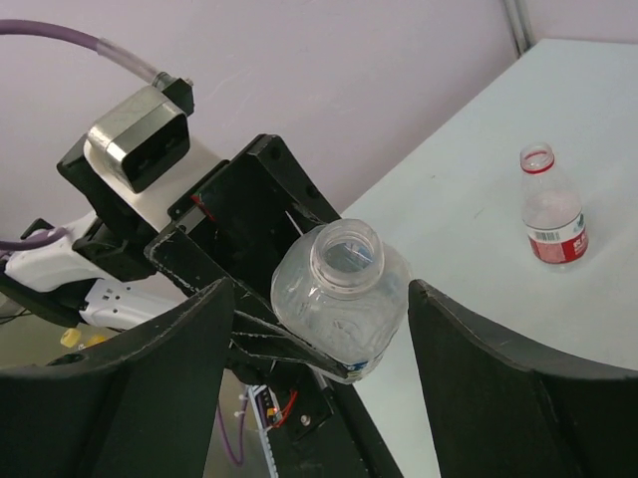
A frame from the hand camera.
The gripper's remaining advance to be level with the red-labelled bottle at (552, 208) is 8 inches.
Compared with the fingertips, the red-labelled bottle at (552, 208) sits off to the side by 10 inches right.
